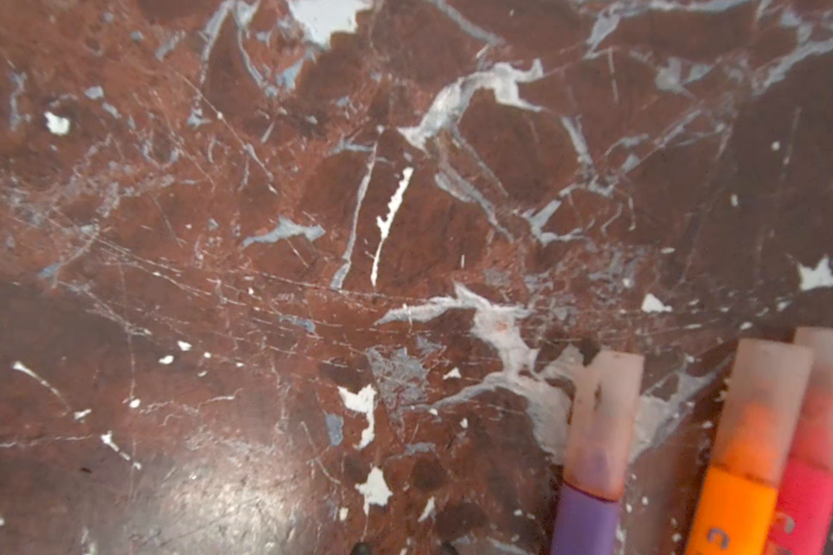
Input: What's your best estimate of how long the translucent pinkish pen cap at [607, 396] is?
A) 3.5 centimetres
B) 8.0 centimetres
C) 5.3 centimetres
D) 12.1 centimetres
Output: A
Input: Between the translucent pinkish pen cap at [607, 396] and the stubby translucent pinkish cap at [771, 366], how far is it?
A) 7.2 centimetres
B) 4.7 centimetres
C) 3.1 centimetres
D) 2.0 centimetres
Output: B
